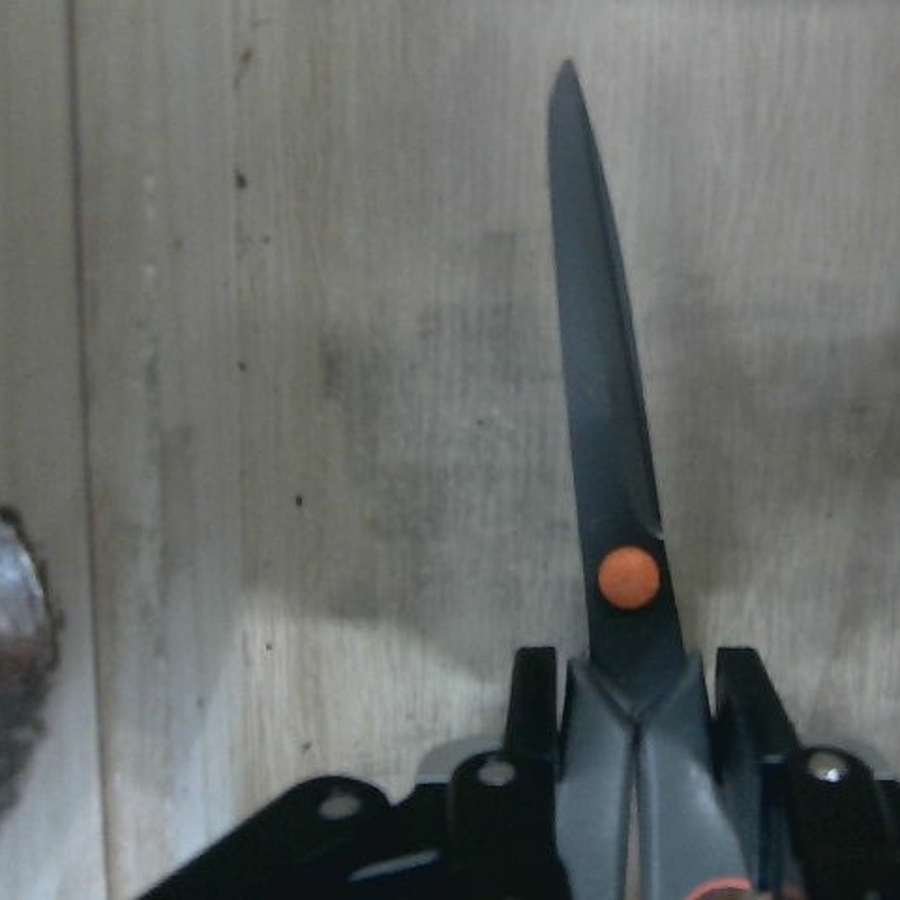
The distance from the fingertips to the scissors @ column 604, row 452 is 0.061 metres.
